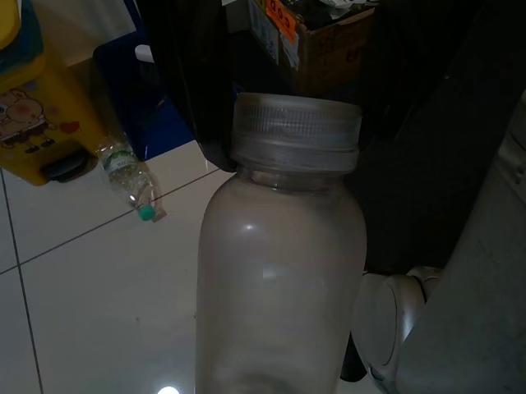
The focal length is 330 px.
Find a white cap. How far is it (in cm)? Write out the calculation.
Position in the image: (283, 133)
Edge pixels: (233, 128), (356, 139)
Span in the image = √((356 − 233)² + (139 − 128)²) = 123 px
Physical span ≈ 3.1 cm
Distance from the camera = focal length × physical span ÷ span in the image = 330 × 3.1 ÷ 123 = 8.3 cm
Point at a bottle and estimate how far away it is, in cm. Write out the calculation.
Position in the image: (132, 184)
Edge pixels: (113, 190), (143, 170)
Span in the image = √((143 − 113)² + (190 − 170)²) = 36 px
Physical span ≈ 6.3 cm
Distance from the camera = focal length × physical span ÷ span in the image = 330 × 6.3 ÷ 36 = 57.8 cm
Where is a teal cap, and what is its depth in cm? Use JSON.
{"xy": [146, 213], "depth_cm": 55.5}
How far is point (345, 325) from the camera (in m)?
0.12
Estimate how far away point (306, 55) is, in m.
0.54
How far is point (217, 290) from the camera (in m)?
0.10
